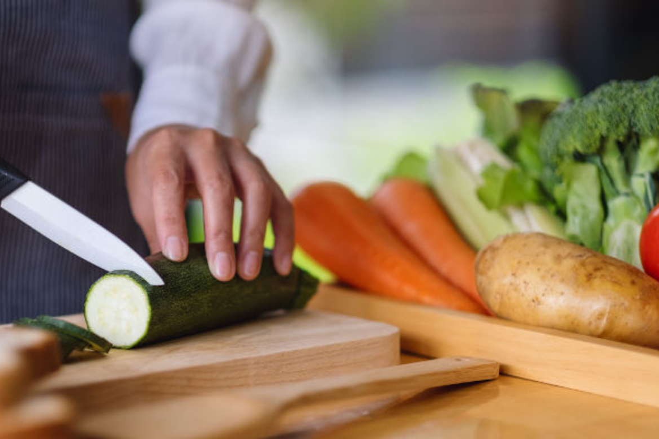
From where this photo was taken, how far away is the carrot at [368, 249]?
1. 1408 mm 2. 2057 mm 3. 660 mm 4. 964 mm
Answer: 4
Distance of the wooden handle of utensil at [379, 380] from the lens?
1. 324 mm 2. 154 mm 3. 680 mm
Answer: 3
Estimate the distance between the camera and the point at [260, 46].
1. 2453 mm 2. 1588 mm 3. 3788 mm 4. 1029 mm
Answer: 4
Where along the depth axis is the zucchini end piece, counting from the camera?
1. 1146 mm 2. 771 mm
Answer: 2
